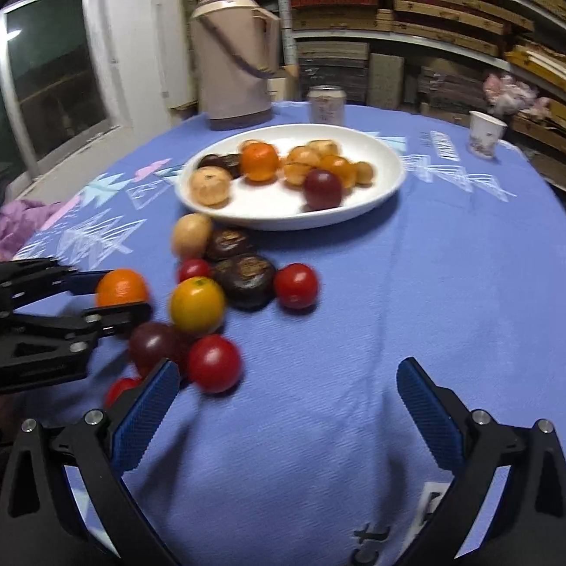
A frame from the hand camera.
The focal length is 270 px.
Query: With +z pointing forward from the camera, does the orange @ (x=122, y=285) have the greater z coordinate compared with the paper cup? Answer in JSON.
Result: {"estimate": "no"}
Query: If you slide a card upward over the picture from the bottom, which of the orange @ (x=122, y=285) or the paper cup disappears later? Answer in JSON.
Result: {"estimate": "the paper cup"}
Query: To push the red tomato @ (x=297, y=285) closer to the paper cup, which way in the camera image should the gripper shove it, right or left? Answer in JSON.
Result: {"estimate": "right"}
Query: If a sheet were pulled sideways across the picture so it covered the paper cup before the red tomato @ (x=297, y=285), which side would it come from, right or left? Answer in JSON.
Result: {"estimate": "right"}
